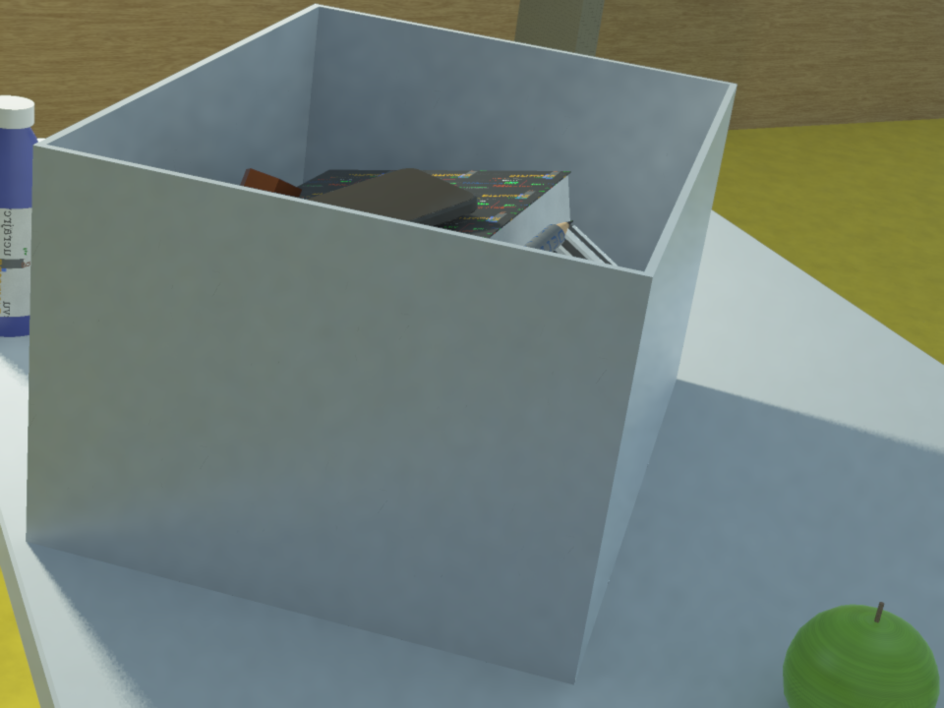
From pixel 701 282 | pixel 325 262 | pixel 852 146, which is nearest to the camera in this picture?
pixel 325 262

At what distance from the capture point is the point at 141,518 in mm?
808

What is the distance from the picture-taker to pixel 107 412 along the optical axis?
789 millimetres

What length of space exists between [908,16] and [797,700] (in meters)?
4.807

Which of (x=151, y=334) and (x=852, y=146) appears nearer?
(x=151, y=334)

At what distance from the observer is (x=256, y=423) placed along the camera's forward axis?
77.0 cm

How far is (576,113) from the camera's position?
108.0 centimetres

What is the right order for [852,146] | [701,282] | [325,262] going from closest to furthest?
[325,262] < [701,282] < [852,146]

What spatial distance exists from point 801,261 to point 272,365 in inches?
129.65

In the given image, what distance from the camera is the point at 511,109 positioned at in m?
1.091

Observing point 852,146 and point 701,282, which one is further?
point 852,146

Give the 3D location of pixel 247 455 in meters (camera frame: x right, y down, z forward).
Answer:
(-0.112, 0.051, 0.778)

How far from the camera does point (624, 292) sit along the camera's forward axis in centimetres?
69.7

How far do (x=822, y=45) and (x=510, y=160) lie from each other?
13.688 feet

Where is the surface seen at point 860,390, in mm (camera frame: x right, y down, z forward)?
(289, 27, 1164)

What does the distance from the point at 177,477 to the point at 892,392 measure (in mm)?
597

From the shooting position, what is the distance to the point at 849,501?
3.278 feet

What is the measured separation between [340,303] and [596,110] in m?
0.399

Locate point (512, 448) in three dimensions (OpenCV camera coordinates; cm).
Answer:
(1.9, 4.5, 74.0)

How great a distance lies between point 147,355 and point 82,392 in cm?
4.5

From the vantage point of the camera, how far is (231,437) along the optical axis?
0.776 metres

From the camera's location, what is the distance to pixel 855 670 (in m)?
0.725
